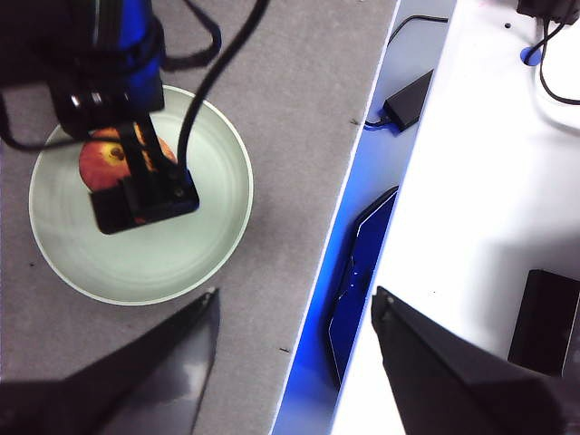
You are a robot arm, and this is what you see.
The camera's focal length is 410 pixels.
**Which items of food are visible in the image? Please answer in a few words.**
One apple

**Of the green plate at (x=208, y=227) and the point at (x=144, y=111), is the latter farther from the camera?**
nope

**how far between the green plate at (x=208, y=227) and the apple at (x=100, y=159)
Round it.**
approx. 0.11 m

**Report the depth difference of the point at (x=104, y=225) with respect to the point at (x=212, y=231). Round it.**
approx. -0.08 m

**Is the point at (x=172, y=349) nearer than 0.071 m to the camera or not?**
nope

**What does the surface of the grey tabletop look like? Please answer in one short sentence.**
The grey tabletop has a mottled, speckled appearance.

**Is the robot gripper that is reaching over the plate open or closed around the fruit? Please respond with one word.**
Closed

